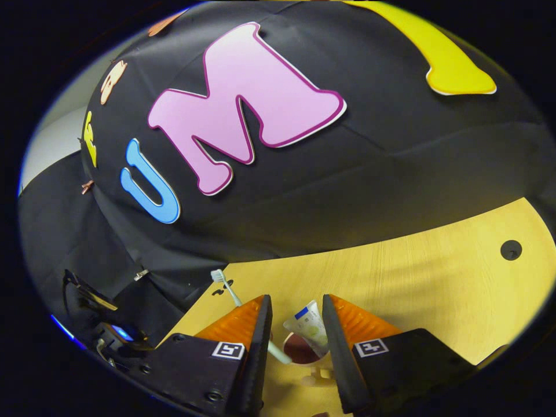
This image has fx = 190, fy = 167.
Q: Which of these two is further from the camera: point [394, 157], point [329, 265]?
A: point [329, 265]
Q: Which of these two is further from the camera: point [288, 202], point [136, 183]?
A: point [136, 183]
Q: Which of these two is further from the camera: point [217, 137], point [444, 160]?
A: point [217, 137]
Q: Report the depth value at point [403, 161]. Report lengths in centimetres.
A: about 23.4 cm
